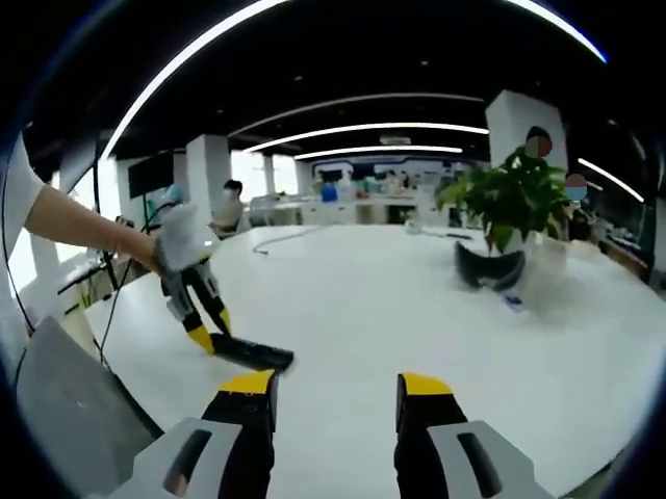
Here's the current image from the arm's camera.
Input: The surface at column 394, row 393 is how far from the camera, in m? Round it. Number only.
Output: 0.21
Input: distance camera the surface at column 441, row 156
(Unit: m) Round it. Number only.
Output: 4.17
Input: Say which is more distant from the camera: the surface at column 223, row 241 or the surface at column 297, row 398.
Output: surface at column 223, row 241
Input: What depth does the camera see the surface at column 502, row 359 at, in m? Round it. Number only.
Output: 0.21
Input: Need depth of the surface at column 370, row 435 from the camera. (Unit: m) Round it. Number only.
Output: 0.16
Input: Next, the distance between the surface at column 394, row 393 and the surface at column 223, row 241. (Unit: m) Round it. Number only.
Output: 1.12
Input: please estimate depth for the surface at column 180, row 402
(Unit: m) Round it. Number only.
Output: 0.18
